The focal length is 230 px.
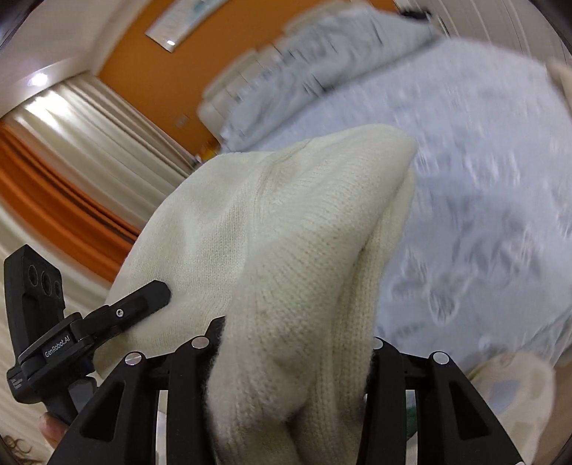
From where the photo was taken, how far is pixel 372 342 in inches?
3.08

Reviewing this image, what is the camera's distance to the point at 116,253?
1.223 metres

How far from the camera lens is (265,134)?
3.740 ft

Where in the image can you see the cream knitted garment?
(284,223)

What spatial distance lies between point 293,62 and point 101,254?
1793 mm

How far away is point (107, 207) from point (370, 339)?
1.768 meters

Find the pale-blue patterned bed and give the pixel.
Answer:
(488, 160)

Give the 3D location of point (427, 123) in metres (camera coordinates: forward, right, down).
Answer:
(0.471, 0.368, -0.290)

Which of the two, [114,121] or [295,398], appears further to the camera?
[114,121]

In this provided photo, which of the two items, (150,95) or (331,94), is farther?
(150,95)

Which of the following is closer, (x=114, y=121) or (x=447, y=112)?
(x=447, y=112)

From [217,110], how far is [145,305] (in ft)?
6.747

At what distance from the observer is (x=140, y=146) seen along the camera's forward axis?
1758mm

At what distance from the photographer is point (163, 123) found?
211.5 centimetres

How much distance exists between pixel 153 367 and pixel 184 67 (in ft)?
8.214

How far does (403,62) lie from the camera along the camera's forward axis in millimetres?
770

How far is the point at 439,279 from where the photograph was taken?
0.285m

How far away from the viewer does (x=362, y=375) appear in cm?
7.0

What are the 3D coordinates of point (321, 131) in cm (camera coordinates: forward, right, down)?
(81.1, 13.6, -38.4)
